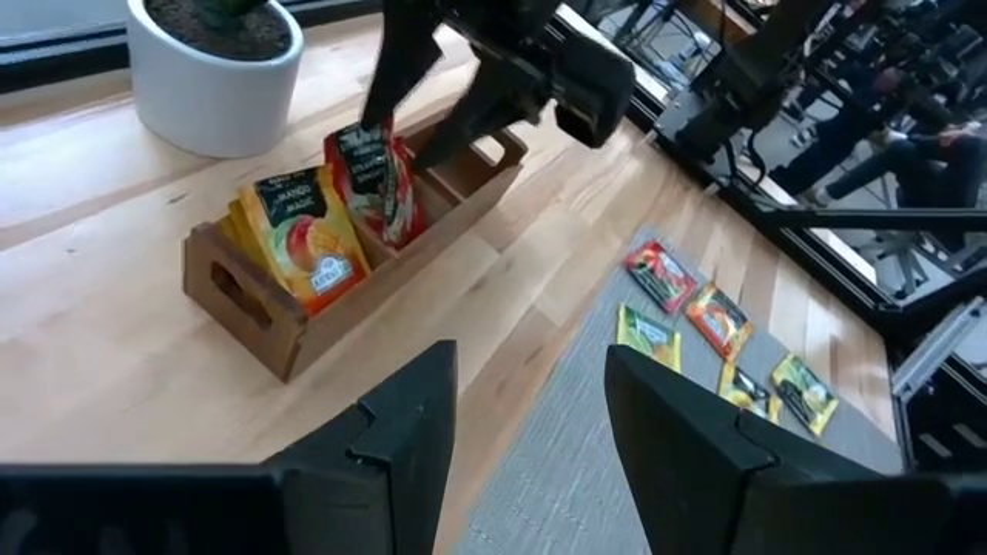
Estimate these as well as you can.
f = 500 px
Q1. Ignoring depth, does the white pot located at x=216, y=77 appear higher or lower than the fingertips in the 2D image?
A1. higher

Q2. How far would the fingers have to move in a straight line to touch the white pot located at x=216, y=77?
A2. 279 mm

